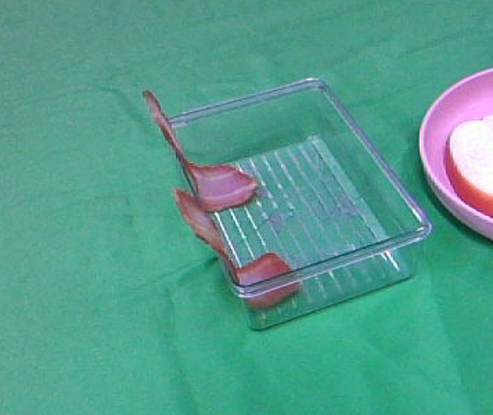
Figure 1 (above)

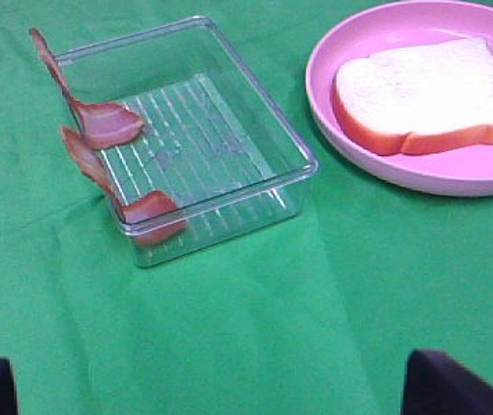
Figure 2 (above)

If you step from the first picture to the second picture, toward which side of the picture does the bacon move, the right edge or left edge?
left edge
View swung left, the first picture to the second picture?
no
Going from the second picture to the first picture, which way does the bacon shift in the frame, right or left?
right
